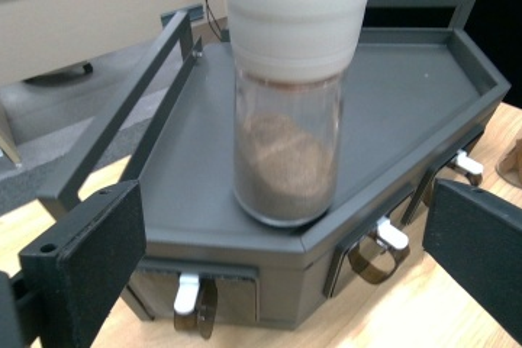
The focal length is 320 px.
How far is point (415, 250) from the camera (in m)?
0.28
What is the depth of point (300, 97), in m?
0.14
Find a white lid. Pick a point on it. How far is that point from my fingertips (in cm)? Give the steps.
Where the fingertips would meet: at (276, 195), depth: about 11.4 cm
White lid: at (293, 35), depth: about 12.6 cm
Forward = object depth - fingertip depth = 12.6 - 11.4 = 1.2 cm
Right of the fingertips: about 0.8 cm
Down from the fingertips: about -6.3 cm
Total distance = sqrt(forward^2 + right^2 + down^2) = sqrt(1.2^2 + 0.8^2 + (-6.3)^2) = 6.5 cm
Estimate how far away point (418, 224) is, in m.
0.30
